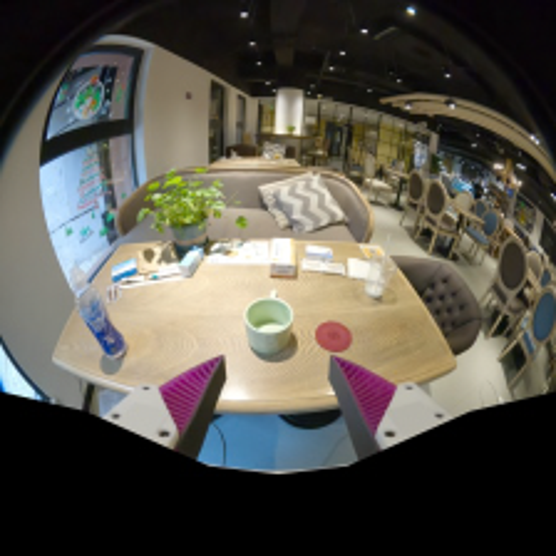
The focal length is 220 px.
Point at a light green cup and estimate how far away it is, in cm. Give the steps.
Position in the image: (269, 321)
Edges: (268, 299), (268, 353)
Span in pixels = 353 - 299 = 54 px
Actual span ≈ 12.0 cm
Distance from the camera = focal length × actual span / span in pixels = 220 × 12.0 / 54 = 48.9 cm
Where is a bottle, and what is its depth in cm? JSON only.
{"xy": [112, 341], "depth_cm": 36.1}
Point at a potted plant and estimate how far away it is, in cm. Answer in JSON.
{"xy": [182, 204], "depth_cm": 60.8}
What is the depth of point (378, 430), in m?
0.062
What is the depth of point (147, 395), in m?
0.080
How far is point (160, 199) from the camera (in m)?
0.573
